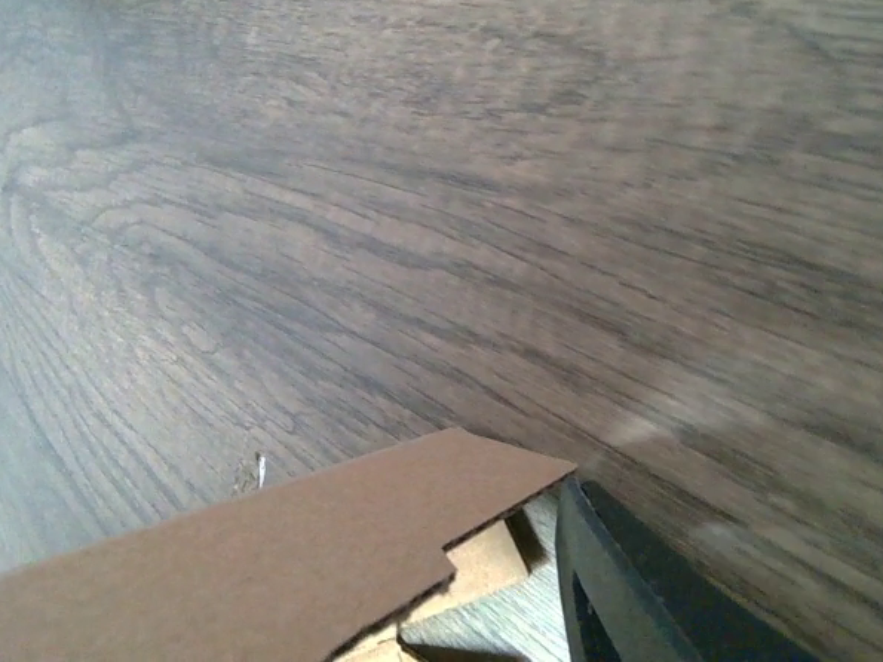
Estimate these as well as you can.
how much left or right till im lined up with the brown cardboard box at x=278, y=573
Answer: 1.9 centimetres left, roughly.
